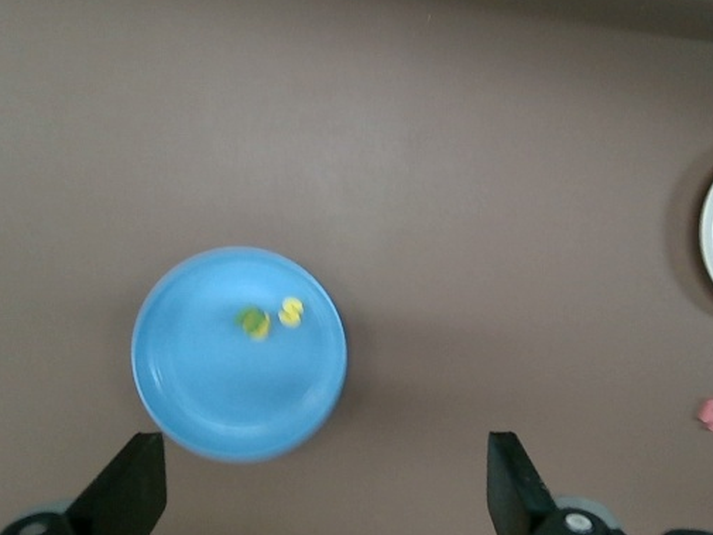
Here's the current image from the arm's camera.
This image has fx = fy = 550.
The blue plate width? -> Approx. 199 mm
